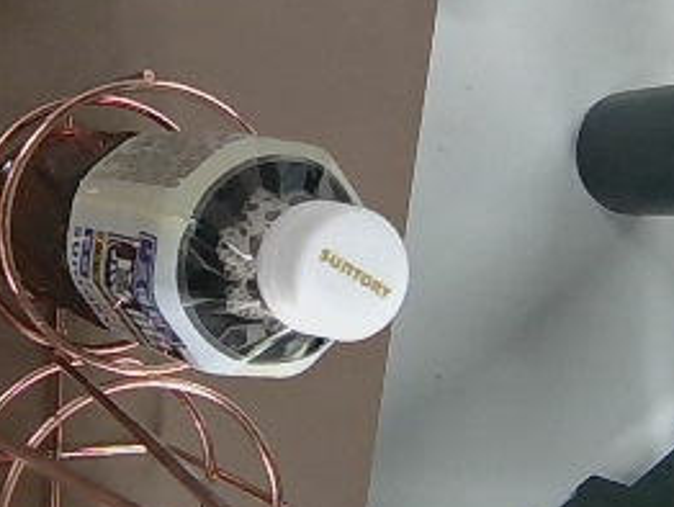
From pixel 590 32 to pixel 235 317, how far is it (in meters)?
0.45

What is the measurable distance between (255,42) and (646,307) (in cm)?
32.6

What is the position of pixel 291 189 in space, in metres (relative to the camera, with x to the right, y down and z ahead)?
(-0.011, -0.016, 0.290)

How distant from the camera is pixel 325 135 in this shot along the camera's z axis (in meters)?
0.50

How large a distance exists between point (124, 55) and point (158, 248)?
0.19 metres

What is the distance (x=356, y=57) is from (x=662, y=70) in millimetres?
270

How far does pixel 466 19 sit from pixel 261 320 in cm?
39.5

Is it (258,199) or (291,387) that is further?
(291,387)

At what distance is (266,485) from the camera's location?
19.22 inches

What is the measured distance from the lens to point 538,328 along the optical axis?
0.67 m

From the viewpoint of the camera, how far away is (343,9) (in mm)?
498

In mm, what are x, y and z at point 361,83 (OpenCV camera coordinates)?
(10, -72, 503)

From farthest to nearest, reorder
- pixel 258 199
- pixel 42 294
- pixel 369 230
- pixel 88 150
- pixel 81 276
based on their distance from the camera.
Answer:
pixel 42 294 > pixel 88 150 > pixel 81 276 > pixel 258 199 > pixel 369 230

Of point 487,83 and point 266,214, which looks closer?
point 266,214

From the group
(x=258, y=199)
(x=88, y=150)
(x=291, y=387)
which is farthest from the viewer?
(x=291, y=387)

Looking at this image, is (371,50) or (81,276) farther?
(371,50)

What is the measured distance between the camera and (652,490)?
64.6cm

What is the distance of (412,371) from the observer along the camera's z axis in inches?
25.01

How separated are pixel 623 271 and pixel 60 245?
1.360ft

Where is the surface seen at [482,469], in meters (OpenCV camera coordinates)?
(0.078, 0.116, 0.655)

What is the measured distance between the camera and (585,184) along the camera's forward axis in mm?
678

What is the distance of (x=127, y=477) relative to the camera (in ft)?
1.52

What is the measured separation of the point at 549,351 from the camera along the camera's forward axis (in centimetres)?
67.1
